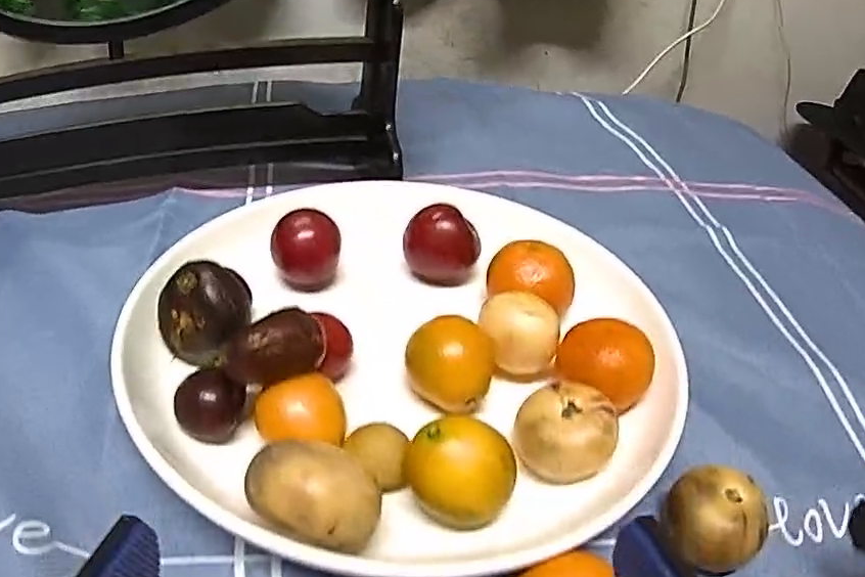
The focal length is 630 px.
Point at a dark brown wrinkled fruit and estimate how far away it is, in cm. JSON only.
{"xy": [205, 302], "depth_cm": 26.1}
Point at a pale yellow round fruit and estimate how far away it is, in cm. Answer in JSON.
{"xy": [522, 324], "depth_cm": 26.9}
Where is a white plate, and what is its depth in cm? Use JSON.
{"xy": [380, 302], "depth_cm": 32.8}
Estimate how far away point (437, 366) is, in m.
0.26
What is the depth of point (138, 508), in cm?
22.9
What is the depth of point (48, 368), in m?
0.28
